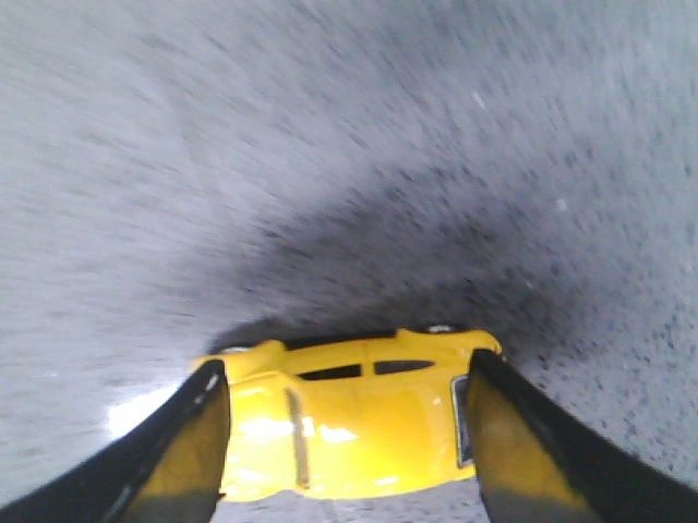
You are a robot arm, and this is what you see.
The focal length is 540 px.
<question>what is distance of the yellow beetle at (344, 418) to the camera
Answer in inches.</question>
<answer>The yellow beetle at (344, 418) sits about 5.8 inches away.</answer>
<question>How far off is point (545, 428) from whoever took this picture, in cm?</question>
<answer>Estimated at 8.2 centimeters.</answer>
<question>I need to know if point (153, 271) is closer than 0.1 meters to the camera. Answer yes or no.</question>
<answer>No.</answer>
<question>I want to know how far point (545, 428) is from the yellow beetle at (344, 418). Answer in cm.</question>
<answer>About 7.6 centimeters, straight-line.</answer>
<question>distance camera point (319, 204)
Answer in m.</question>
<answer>It's about 0.187 meters away.</answer>
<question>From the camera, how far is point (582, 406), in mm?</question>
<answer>Its depth is about 189 millimeters.</answer>
